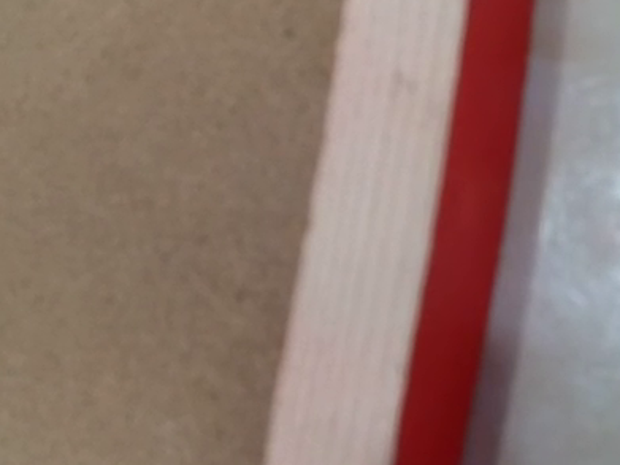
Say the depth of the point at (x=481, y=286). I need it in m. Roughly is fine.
0.10
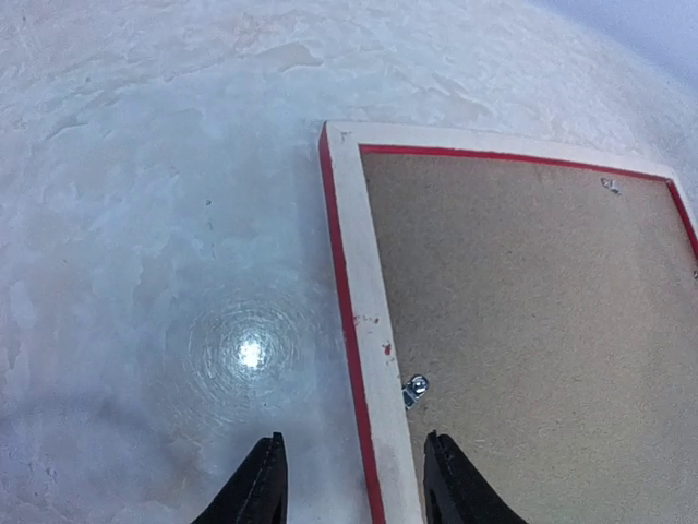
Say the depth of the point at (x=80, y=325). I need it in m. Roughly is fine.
0.14
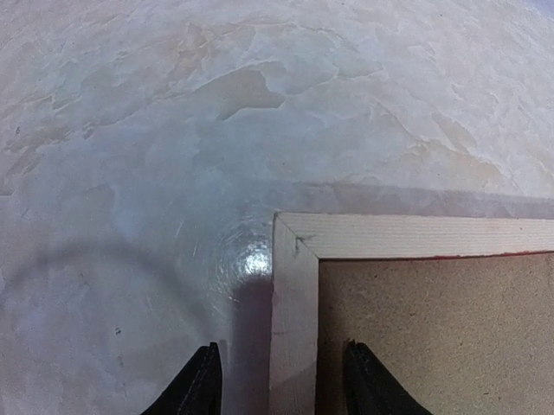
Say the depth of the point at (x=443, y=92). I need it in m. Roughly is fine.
0.14
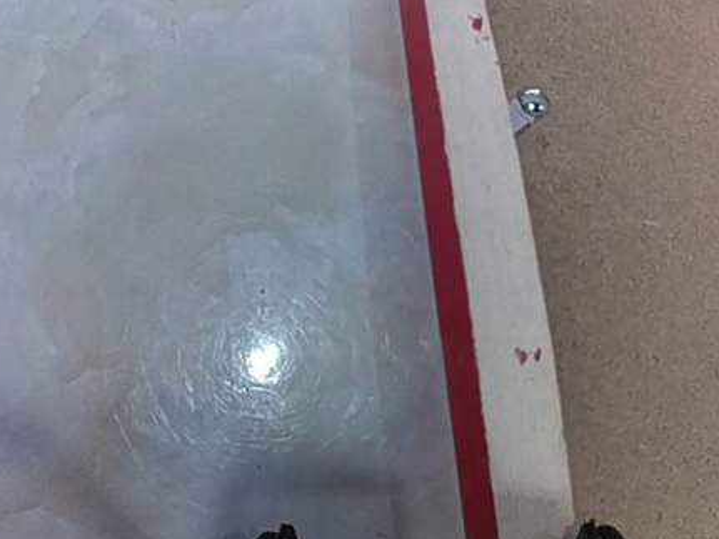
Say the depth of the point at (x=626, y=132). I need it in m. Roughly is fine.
0.14
